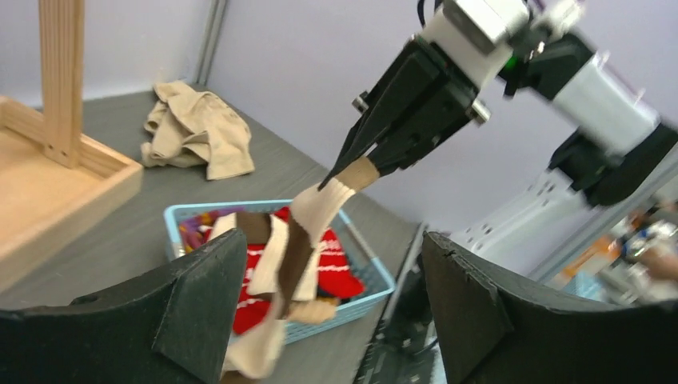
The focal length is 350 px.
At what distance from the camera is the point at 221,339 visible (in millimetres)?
115

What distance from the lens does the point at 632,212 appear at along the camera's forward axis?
664mm

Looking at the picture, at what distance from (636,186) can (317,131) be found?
2.142 feet

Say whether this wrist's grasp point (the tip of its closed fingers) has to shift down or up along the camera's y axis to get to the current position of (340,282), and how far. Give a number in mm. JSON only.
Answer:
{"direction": "down", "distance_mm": 104}

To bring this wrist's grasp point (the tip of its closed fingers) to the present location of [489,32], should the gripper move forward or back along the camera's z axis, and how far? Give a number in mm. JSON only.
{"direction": "forward", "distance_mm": 39}

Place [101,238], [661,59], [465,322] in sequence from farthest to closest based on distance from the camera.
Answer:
[661,59] > [101,238] > [465,322]

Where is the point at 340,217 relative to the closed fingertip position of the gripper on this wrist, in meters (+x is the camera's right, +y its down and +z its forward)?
(0.007, 0.023, 0.470)

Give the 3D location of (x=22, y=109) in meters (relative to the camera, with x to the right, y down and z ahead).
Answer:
(-0.480, -0.129, 0.519)

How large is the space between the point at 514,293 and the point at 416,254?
2.360ft

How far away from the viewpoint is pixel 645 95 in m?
0.638

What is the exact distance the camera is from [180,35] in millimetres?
832

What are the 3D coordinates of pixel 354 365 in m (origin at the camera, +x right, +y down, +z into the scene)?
(0.023, 0.248, 0.498)

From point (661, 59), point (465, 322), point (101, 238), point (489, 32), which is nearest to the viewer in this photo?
point (465, 322)

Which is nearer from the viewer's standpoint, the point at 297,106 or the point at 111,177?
the point at 111,177

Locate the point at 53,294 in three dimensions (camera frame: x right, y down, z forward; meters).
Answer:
(-0.328, 0.116, 0.393)

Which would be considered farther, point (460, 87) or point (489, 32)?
point (460, 87)

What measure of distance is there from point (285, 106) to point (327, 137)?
0.460 ft

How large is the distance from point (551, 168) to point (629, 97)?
14.2 centimetres

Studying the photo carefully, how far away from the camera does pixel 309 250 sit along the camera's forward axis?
24.7 cm

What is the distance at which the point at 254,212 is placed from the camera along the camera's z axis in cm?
54.5

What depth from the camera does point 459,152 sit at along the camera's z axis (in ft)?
2.600

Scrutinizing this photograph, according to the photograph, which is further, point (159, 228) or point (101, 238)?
point (159, 228)

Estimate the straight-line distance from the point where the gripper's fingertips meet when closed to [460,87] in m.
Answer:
0.144

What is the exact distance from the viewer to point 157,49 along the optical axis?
0.795 metres

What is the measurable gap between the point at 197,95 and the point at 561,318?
2.788 ft

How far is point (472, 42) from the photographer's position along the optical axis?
0.210 meters

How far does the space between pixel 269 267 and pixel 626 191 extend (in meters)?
0.469
